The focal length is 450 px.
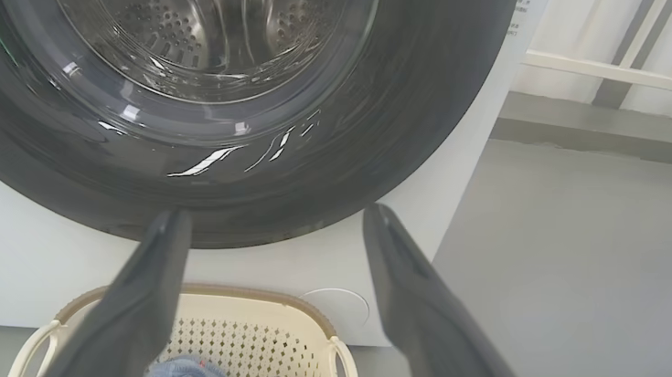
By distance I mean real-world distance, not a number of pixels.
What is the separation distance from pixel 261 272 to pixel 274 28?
0.901 feet

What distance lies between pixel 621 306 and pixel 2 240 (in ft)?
3.240

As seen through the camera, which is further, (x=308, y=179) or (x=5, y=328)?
(x=5, y=328)

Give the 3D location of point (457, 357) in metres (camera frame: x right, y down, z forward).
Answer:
(0.018, 0.026, 0.070)

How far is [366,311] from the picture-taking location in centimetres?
58.9

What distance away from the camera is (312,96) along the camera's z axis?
420 millimetres

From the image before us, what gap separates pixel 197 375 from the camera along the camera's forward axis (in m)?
0.500

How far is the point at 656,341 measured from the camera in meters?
0.815

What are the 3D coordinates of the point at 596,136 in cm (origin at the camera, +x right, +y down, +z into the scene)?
(80.6, -16.2, 145.4)

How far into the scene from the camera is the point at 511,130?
141.9 cm

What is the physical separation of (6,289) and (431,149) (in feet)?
1.627

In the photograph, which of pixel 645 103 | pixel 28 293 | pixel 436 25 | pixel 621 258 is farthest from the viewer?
pixel 645 103

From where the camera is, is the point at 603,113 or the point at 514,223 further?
the point at 603,113

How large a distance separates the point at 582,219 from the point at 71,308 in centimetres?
108.2

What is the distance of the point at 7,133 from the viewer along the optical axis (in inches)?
13.88

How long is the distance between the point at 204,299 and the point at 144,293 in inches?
18.00

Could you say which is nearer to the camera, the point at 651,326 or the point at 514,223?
the point at 651,326

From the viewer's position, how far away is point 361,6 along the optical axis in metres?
0.364

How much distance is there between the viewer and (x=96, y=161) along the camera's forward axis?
1.259ft

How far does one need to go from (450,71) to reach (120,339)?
0.339 m

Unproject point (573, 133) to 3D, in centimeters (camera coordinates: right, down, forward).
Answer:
(73.1, -16.9, 144.1)

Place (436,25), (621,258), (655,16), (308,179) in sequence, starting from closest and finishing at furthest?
(436,25)
(308,179)
(621,258)
(655,16)

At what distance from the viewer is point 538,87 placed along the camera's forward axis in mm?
1642
